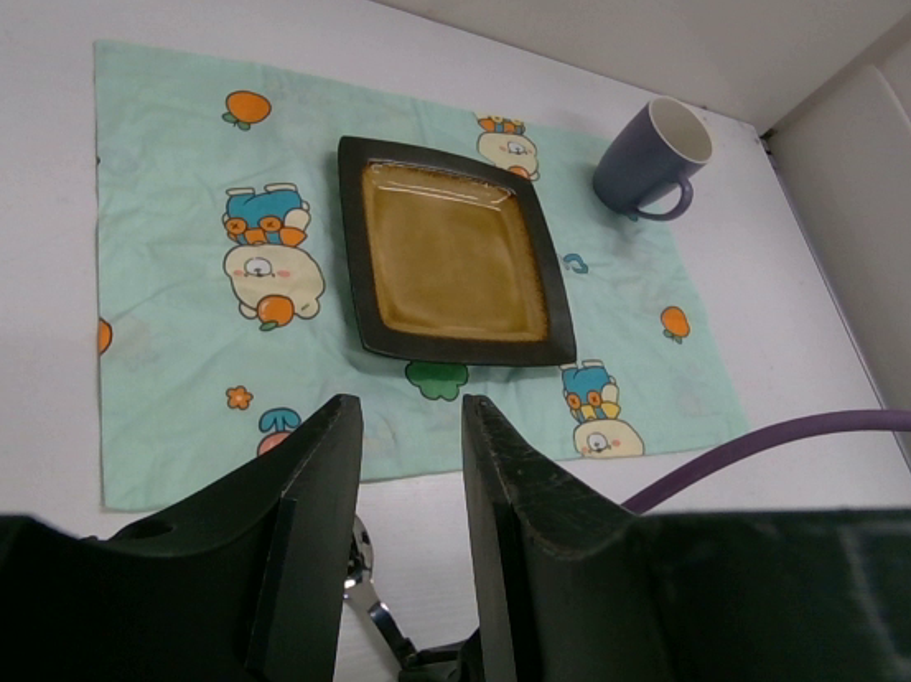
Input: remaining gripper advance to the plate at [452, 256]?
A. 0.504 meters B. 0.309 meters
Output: B. 0.309 meters
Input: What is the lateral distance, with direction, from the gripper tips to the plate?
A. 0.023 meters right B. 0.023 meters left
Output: A. 0.023 meters right
